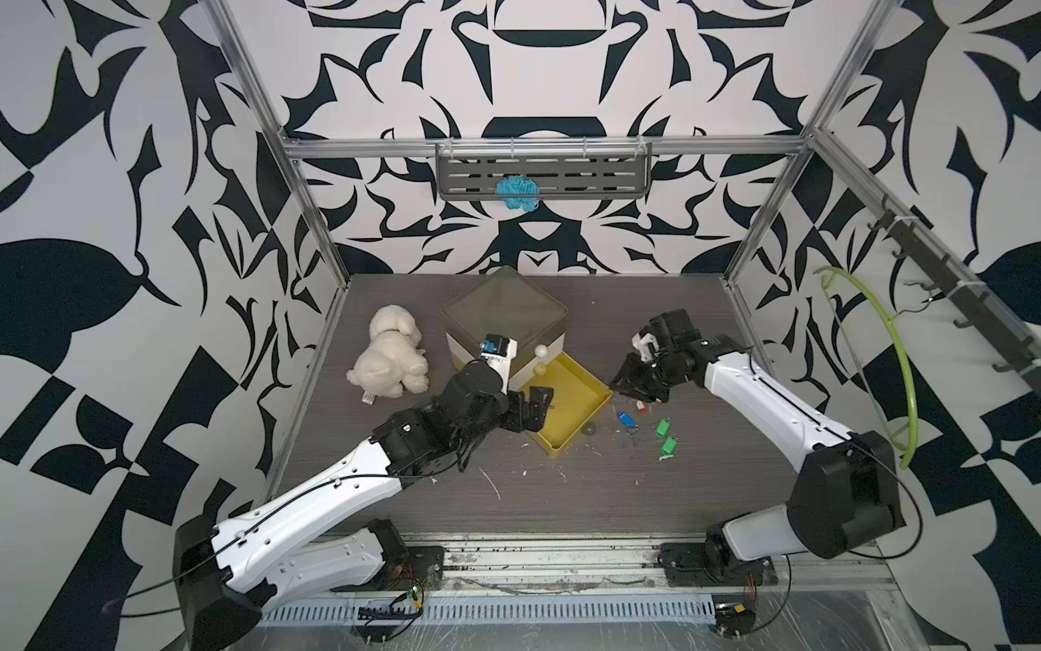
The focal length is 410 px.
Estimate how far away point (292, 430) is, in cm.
97.0
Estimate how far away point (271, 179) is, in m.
0.95
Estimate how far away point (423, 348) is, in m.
1.06
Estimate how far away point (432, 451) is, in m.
0.50
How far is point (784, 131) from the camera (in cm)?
94.0
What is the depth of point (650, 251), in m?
1.22
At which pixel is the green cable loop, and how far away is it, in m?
(909, 446), 0.652 m
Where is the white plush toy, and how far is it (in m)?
(394, 356), 0.924 m
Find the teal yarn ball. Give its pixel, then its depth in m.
(514, 184), 0.927 m
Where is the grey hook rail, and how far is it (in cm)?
(911, 243), 66.3 cm
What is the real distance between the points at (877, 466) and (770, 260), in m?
0.79
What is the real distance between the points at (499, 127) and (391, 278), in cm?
56.2
